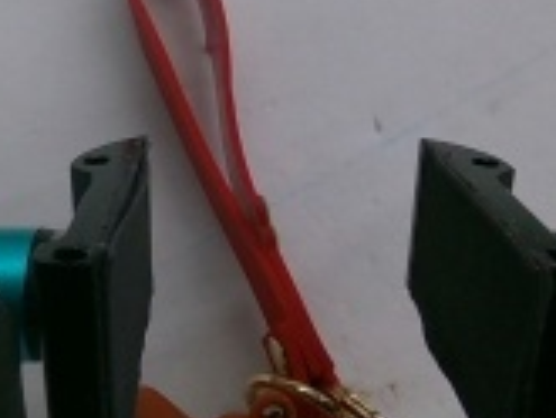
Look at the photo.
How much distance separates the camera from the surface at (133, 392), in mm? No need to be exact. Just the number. 85
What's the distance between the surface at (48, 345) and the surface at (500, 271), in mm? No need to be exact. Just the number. 48
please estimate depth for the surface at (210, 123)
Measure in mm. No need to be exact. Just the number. 153
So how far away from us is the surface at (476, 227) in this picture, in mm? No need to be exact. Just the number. 88
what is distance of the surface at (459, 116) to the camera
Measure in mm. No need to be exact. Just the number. 167
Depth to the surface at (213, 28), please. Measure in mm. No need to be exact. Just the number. 156
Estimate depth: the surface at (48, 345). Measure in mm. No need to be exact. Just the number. 73
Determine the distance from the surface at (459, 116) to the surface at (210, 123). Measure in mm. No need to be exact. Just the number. 56
